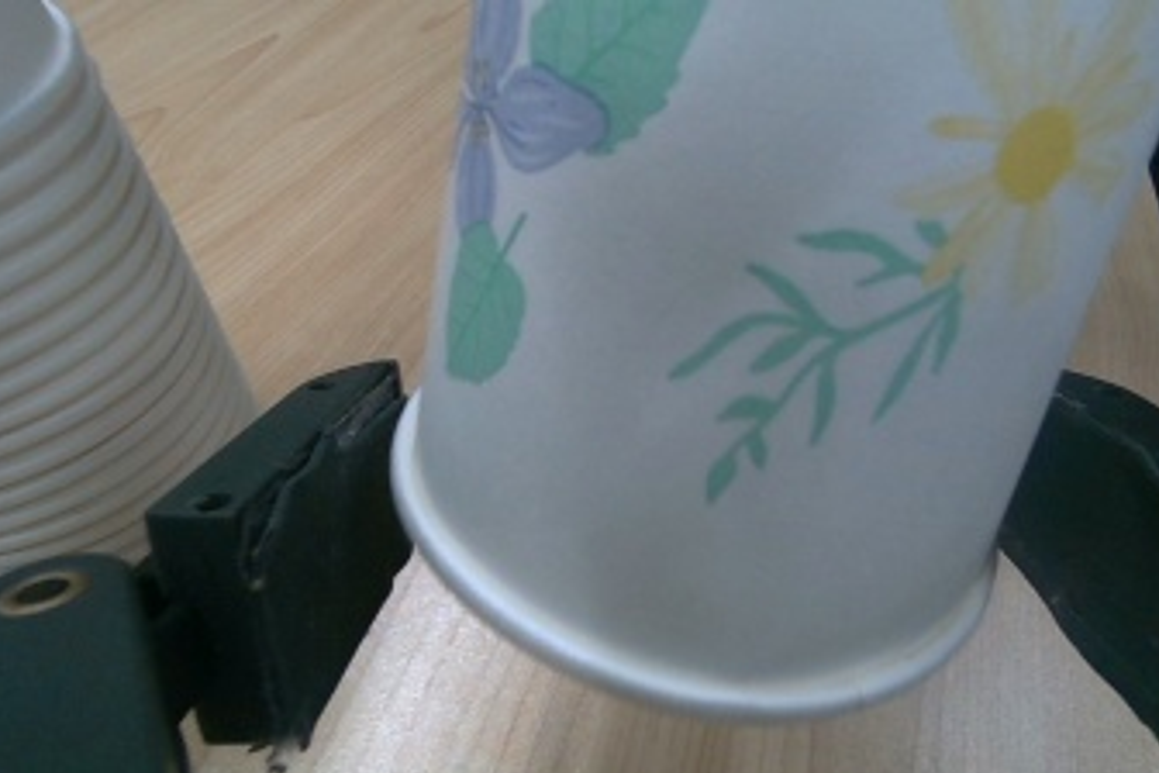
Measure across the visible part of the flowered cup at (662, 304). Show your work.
Physical span ≈ 5.8 cm
Edge pixels: (439, 265), (1057, 374)
Apparent span = sqrt((1057 - 439)^2 + (374 - 265)^2) = 628 px
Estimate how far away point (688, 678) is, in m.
0.069
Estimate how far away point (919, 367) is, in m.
0.060
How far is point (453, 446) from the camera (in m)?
0.072
